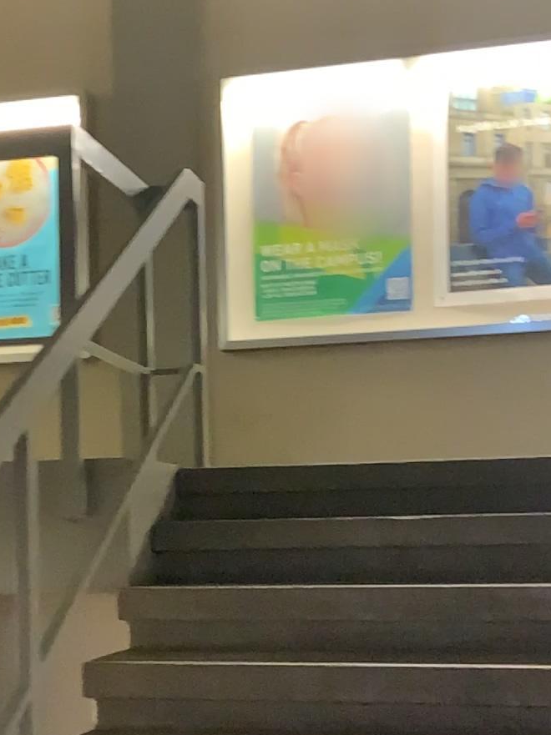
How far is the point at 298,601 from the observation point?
331cm

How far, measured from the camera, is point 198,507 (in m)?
3.77

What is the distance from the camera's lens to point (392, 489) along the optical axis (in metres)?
3.83

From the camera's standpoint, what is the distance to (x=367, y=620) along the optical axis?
324 cm

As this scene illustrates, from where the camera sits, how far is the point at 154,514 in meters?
3.73

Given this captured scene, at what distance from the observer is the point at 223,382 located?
4.38 m

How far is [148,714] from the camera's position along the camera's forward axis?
2997 mm

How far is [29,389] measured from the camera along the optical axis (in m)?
2.77
